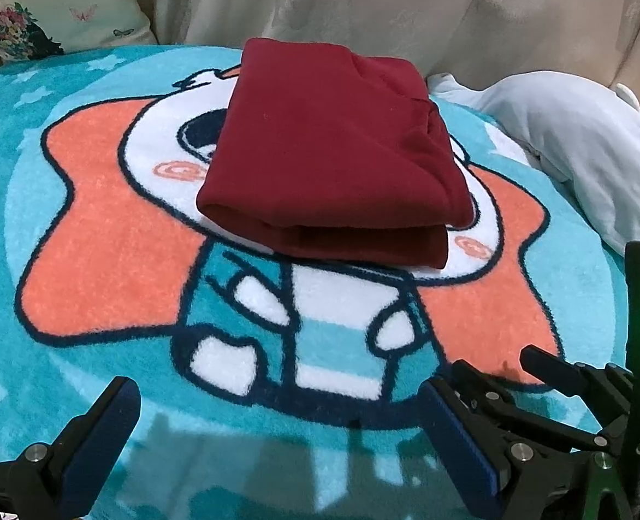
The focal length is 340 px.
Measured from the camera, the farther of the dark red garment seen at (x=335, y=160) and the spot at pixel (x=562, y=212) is the spot at pixel (x=562, y=212).
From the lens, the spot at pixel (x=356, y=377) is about 19.1 cm away.
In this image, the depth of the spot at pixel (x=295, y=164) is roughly 19.7 cm.
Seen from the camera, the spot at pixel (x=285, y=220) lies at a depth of 19.4 cm.
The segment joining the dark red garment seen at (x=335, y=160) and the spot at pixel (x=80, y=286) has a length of 18.4 cm.
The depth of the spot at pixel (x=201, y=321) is 18.8 cm.
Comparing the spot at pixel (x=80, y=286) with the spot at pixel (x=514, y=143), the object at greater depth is the spot at pixel (x=514, y=143).
